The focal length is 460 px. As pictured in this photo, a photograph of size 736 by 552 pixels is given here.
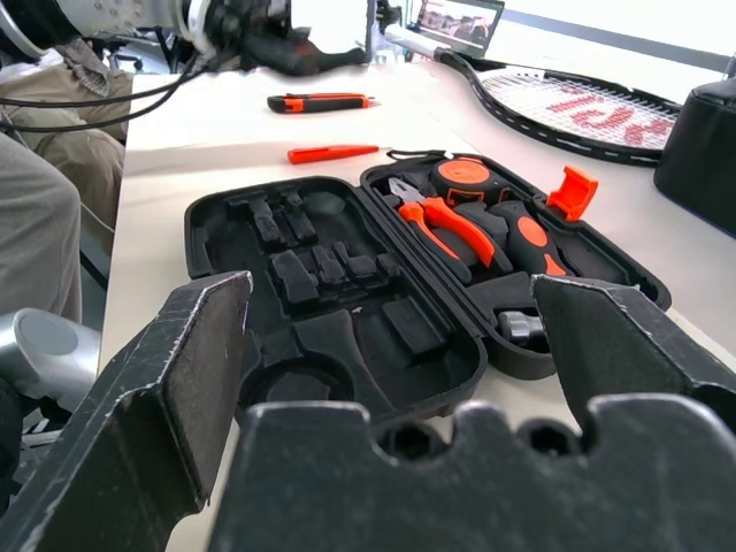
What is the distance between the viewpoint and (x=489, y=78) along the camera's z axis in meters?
0.725

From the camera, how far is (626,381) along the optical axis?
0.069 meters

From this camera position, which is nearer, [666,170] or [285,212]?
[285,212]

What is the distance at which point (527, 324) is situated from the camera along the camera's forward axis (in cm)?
27.0

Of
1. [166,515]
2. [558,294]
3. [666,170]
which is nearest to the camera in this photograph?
[166,515]

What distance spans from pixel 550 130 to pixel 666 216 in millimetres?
176

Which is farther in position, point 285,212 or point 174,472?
point 285,212

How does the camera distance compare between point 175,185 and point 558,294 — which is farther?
point 175,185

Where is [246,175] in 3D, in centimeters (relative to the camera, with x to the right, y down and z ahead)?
(-11.8, -9.6, 46.1)

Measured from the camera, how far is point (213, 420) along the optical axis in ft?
0.240

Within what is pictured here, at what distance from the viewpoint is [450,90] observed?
70.4cm

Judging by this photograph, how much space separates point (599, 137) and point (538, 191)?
0.779ft

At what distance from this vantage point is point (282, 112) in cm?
60.4

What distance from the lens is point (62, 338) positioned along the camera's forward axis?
0.441 m

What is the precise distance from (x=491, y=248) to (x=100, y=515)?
0.302 m

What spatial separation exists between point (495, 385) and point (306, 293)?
0.128 m

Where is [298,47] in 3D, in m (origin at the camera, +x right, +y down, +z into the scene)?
(-0.053, -0.184, 0.376)

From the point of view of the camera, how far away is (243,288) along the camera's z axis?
0.327 feet

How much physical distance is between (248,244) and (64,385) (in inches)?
9.77

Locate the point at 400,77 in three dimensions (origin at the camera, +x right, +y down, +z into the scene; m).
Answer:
(0.062, -0.316, 0.748)

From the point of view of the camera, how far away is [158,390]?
0.058 m

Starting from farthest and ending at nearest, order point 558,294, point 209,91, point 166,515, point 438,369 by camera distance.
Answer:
1. point 209,91
2. point 438,369
3. point 558,294
4. point 166,515

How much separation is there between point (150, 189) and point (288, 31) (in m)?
0.193
